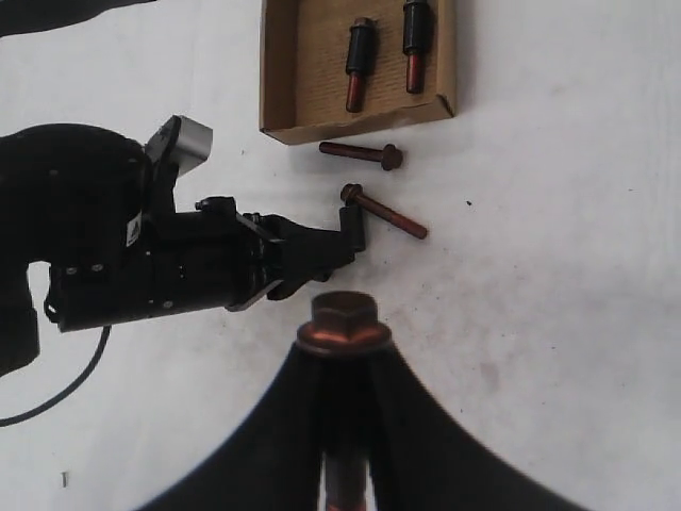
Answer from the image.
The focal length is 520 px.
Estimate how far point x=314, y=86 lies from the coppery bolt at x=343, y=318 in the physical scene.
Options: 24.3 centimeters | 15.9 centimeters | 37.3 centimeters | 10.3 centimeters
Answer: 37.3 centimeters
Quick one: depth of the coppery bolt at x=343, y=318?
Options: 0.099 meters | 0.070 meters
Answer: 0.099 meters
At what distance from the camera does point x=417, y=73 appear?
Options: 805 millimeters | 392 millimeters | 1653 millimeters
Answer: 392 millimeters
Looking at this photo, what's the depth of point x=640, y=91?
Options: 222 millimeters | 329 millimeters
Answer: 329 millimeters
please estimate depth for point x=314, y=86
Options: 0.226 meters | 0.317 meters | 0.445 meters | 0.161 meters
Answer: 0.445 meters
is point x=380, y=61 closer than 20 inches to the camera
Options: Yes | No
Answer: Yes
